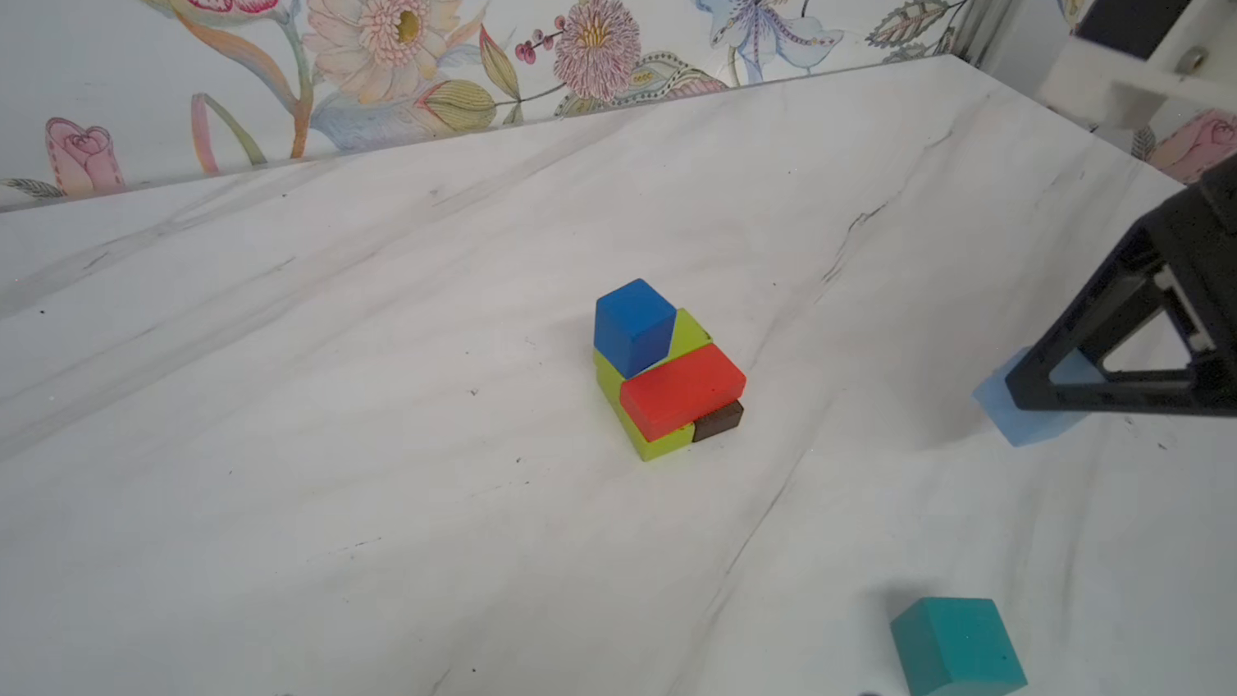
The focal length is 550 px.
the red block at pixel (698, 382) real-world length - 6.3 cm.
d(the red block at pixel (698, 382), the teal cube at pixel (950, 636)) - 14.6 cm.
the teal cube at pixel (950, 636) compared to the red block at pixel (698, 382), nearer - The teal cube.
the red block at pixel (698, 382) width - 3.2 cm.
